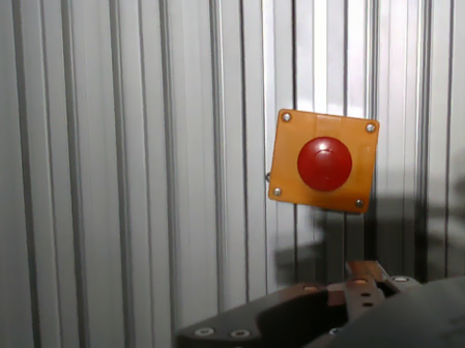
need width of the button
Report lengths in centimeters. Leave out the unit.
3.9

